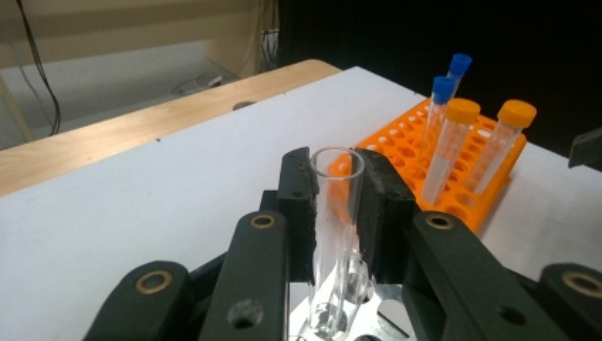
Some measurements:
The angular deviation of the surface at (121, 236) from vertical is 90°.
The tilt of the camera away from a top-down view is 50°.
